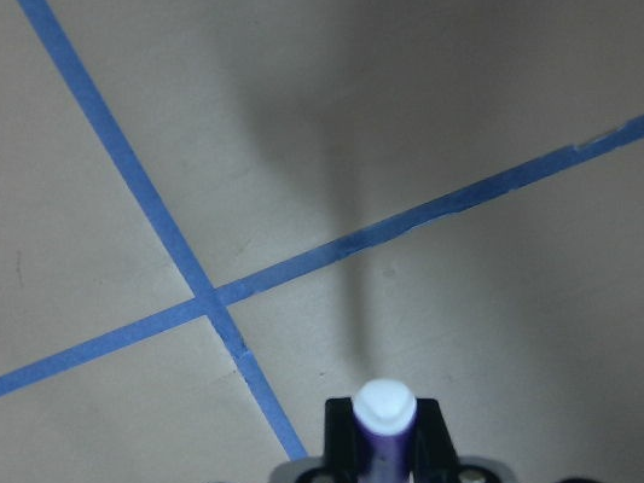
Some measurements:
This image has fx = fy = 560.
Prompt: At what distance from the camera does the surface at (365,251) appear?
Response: 0.257 metres.

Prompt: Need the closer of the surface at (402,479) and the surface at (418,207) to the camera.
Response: The surface at (402,479).

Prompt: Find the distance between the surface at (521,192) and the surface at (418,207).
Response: 0.046 metres.

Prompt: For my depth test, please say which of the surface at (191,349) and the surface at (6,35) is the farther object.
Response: The surface at (191,349).

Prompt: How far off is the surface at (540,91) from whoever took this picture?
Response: 0.230 metres.

